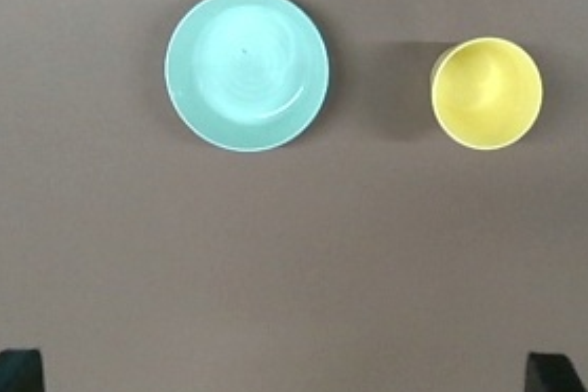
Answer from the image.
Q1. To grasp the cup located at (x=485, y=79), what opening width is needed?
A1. 8.5 cm

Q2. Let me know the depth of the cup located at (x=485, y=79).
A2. 62.6 cm

